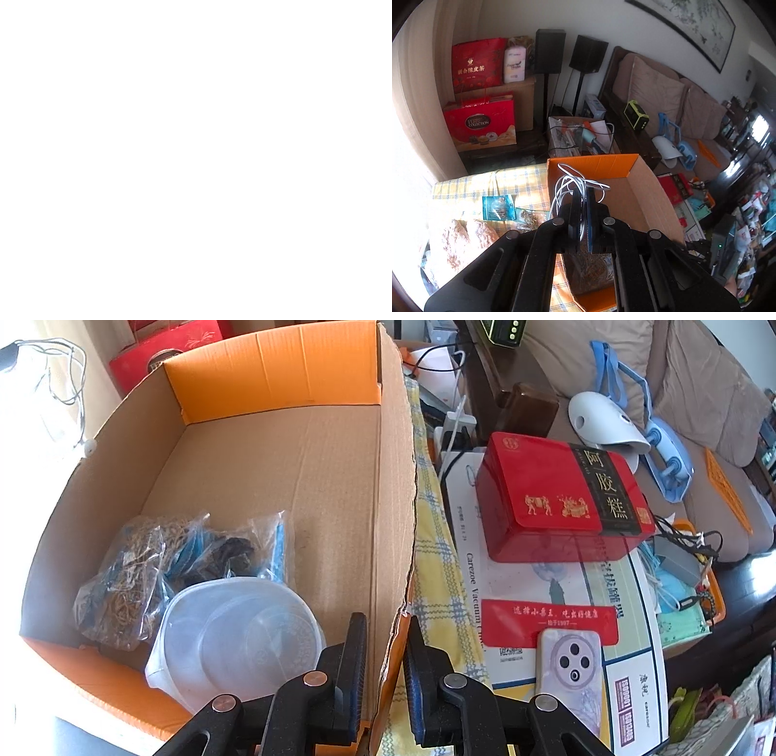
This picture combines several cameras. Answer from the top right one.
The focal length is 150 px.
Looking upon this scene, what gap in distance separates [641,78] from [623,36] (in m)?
0.36

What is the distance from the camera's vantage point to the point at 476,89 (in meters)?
0.45

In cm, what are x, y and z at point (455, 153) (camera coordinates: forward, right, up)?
(41.7, -49.2, 0.5)

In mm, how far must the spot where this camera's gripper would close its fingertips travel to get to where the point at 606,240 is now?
63

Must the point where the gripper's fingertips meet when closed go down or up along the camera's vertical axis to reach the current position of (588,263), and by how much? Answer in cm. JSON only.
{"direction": "down", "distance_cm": 17.0}

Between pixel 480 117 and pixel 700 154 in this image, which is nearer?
pixel 480 117

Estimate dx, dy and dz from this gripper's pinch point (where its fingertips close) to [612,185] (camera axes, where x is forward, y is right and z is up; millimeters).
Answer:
(267, 82, -50)

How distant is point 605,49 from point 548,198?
838 mm

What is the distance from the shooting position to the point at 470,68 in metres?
0.37

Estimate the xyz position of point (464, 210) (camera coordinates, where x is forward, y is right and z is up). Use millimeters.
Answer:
(249, -278, -130)

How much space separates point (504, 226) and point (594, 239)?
28.0 centimetres

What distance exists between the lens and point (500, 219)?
0.866 feet

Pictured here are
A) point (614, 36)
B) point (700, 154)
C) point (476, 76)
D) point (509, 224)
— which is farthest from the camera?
point (700, 154)

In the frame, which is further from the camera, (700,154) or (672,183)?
(700,154)

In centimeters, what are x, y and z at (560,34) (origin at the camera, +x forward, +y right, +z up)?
(49.4, -10.0, 53.3)

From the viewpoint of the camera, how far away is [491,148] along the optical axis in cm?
60.1

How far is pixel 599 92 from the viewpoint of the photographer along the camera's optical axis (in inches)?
41.43

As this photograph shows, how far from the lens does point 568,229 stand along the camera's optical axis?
7.5cm

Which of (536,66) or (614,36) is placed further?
(614,36)

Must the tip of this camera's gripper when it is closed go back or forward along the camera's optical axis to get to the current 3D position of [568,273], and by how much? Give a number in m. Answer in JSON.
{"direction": "forward", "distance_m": 0.067}

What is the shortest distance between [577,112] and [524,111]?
56.1 cm

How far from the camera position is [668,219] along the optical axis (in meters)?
0.28

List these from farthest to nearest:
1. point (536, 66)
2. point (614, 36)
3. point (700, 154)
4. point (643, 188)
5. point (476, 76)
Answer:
point (700, 154) > point (614, 36) > point (536, 66) > point (476, 76) > point (643, 188)

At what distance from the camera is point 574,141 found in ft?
2.37

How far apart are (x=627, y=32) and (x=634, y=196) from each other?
3.501 feet

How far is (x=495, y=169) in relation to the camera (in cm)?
63.0

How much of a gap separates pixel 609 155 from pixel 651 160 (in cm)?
31.5
